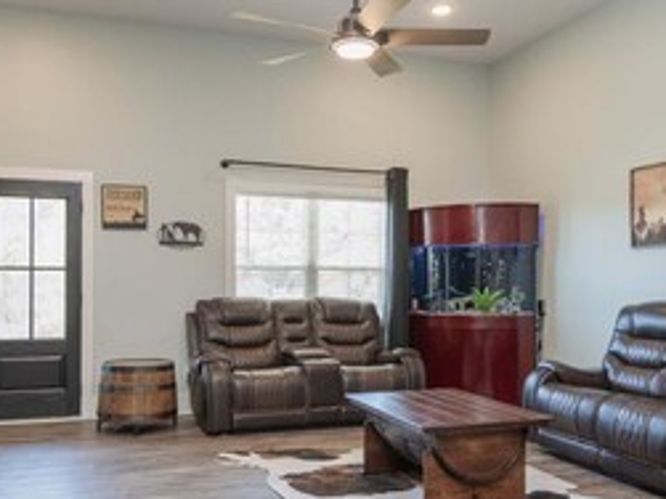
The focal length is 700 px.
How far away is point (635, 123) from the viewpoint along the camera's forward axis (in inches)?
219

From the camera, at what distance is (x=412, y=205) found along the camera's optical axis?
23.2 feet

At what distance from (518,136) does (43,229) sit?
177 inches

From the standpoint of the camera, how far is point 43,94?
5.83 m

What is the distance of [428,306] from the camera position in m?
6.73

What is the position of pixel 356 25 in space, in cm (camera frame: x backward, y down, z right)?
(-378, -117, 11)

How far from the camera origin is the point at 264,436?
5259 millimetres

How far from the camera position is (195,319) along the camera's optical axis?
592cm

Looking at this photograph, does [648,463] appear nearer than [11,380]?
Yes

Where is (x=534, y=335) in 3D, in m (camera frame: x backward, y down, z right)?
(-6.23, 0.79, 1.77)

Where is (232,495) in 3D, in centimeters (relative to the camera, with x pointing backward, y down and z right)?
(-374, 136, -56)

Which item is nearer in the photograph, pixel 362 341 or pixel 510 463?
pixel 510 463

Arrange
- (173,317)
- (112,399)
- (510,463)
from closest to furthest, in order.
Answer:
(510,463) < (112,399) < (173,317)

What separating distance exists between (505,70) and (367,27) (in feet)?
12.0

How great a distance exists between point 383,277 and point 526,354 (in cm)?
156

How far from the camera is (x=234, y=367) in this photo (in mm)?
5690

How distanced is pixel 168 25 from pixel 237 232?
1.91 m

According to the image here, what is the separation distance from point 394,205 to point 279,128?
1.30 m

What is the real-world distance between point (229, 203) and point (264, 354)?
143 centimetres

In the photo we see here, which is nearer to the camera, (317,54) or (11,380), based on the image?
(11,380)

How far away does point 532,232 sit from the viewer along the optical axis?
626 cm

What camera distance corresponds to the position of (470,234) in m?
6.28

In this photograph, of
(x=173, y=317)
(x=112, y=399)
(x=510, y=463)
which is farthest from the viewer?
(x=173, y=317)
